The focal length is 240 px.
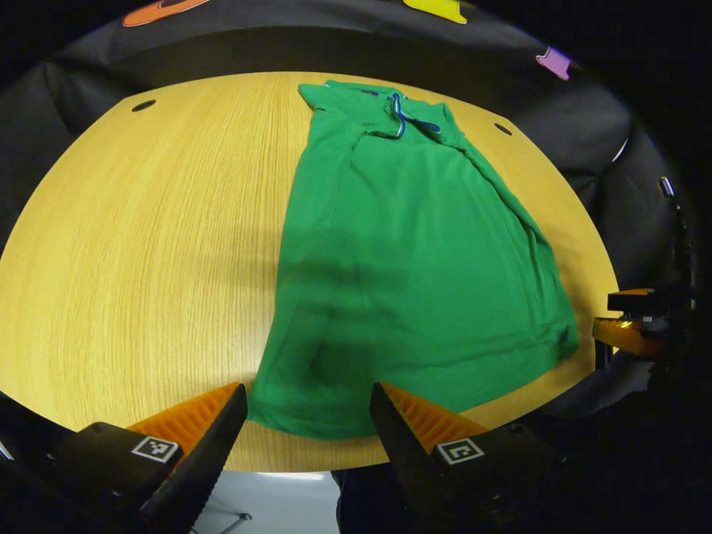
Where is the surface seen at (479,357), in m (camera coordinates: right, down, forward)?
(0.114, 0.088, 0.178)

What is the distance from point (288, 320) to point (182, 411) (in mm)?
95

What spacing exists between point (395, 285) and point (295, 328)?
0.08 metres

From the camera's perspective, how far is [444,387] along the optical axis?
0.16 meters

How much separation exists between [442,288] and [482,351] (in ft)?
0.25

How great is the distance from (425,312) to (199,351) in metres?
0.17

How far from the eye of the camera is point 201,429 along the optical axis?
0.192 ft

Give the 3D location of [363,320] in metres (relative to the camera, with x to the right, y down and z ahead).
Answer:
(0.006, 0.043, 0.167)

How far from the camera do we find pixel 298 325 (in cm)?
14.9

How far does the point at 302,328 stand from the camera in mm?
149

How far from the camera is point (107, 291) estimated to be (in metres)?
0.11

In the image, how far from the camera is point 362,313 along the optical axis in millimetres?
168

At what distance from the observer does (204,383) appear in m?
0.12

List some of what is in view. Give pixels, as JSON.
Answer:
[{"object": "pale wood-grain counter", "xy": [149, 245]}]

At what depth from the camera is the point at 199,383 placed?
11.7 centimetres
